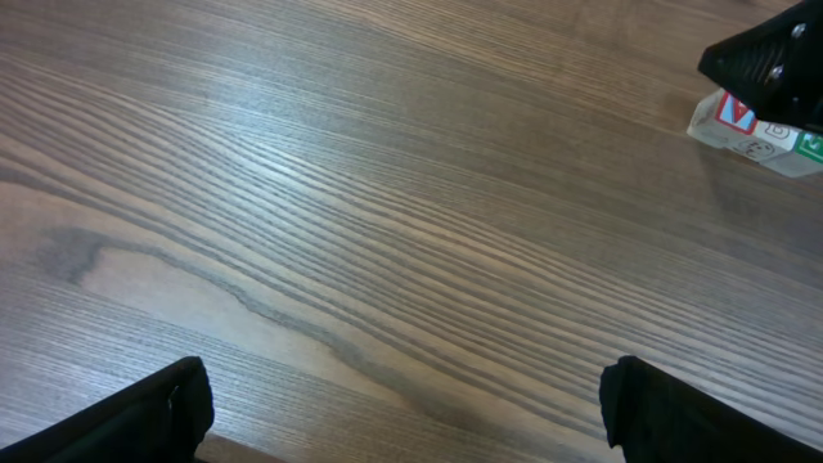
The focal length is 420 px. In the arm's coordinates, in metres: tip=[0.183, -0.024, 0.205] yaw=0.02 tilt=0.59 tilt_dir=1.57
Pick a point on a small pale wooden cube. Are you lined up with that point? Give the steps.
Small pale wooden cube: at (737, 116)
Where the gripper would land: (408, 316)
Error right in the picture: about 0.238 m
Error up in the picture: about 0.146 m
Picture right, in the arm's axes = (cos(yaw), sin(yaw)) = (cos(0.02), sin(0.02)) = (1.000, 0.020)
Picture up, in the arm's axes = (-sin(yaw), cos(yaw)) = (-0.020, 1.000)
Move = error right * picture right + error up * picture up = 0.238 * (1.000, 0.020) + 0.146 * (-0.020, 1.000) = (0.235, 0.151) m
Goal = tip + move = (0.183, -0.024) + (0.235, 0.151) = (0.418, 0.127) m
Distance to move = sqrt(0.235^2 + 0.151^2) = 0.279 m
Lined up (within 0.02 m)? 0.279 >= 0.02, so no
